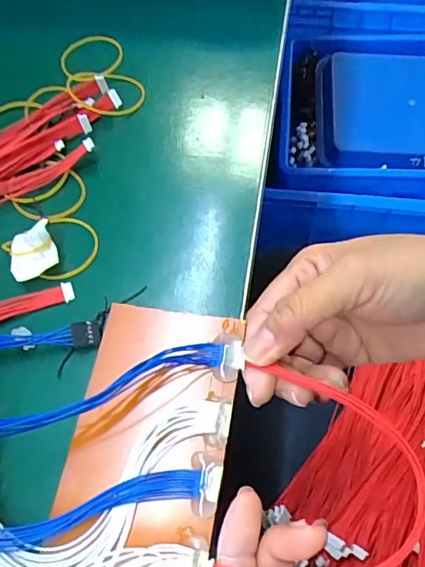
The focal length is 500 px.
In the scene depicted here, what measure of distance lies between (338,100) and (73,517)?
68.9cm

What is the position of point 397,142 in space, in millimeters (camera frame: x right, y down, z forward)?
(263, -201, 712)

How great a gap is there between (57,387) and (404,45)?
76.3cm

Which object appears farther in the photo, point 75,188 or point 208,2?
point 208,2

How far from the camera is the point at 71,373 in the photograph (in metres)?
0.266

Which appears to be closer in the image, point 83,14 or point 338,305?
point 338,305

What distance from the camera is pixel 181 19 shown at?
0.401 metres

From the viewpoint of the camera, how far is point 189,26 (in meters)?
0.405

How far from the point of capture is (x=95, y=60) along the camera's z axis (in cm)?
38.5

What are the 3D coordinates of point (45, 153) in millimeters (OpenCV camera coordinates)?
(-108, -84, 331)

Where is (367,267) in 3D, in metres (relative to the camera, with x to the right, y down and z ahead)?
(0.071, -0.007, 0.229)

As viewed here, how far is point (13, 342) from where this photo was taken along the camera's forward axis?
0.868 feet

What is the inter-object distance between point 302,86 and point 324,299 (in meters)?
0.651

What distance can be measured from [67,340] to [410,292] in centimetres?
17.3

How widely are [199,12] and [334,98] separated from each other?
15.42 inches

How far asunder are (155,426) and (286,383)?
0.065 metres

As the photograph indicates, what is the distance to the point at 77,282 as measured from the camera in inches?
11.35

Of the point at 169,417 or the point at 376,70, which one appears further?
the point at 376,70

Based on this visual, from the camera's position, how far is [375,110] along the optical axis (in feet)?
2.414

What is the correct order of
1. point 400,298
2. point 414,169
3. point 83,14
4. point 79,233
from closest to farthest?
point 400,298 → point 79,233 → point 83,14 → point 414,169

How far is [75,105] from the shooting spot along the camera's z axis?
34.3 centimetres

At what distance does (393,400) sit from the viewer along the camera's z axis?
34.6 cm

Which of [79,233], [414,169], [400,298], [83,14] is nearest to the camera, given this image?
[400,298]
